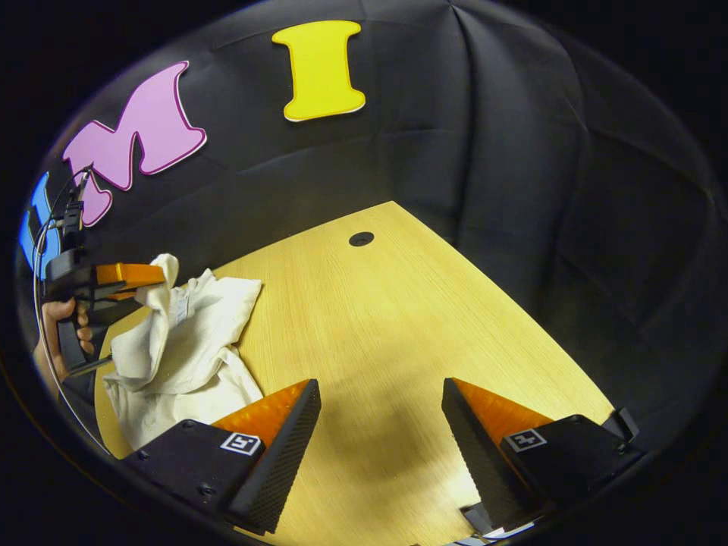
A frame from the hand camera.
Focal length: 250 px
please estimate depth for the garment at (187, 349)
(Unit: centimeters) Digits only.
33.6
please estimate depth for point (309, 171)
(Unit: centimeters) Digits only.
49.1
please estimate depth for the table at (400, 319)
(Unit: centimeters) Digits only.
33.7
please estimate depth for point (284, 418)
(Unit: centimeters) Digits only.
9.2
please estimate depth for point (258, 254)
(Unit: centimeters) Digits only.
58.3
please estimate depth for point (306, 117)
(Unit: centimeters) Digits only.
38.7
